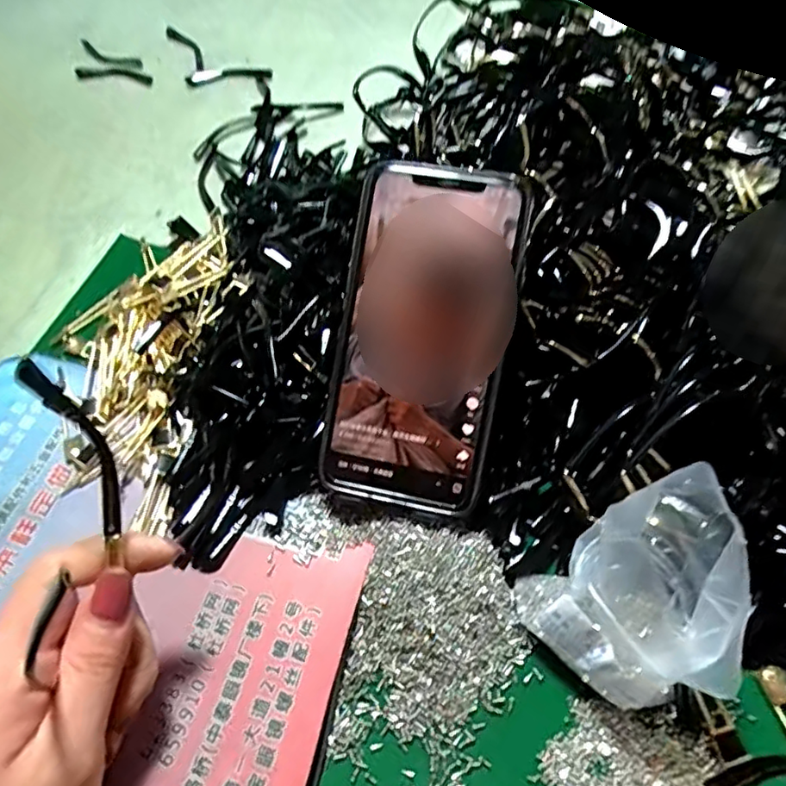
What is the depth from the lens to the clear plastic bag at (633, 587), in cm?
23.8
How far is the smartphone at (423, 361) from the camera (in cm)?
28.0
